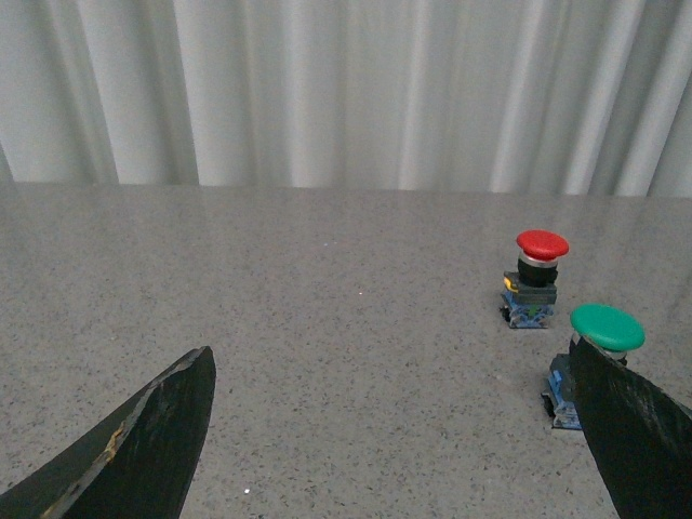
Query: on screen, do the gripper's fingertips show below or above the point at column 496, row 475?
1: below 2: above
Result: 2
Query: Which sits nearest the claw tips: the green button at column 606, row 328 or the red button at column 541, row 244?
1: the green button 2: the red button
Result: 1
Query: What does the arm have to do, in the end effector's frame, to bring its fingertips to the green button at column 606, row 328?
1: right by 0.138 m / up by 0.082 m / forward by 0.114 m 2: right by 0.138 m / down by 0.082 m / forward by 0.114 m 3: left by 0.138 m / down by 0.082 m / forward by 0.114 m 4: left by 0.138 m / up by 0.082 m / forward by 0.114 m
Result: 2
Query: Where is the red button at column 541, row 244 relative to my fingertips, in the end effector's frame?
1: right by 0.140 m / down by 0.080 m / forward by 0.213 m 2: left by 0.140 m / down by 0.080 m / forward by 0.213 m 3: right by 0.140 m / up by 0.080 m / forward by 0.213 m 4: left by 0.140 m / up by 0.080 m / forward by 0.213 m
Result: 1
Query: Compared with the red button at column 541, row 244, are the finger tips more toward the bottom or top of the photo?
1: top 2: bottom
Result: 2
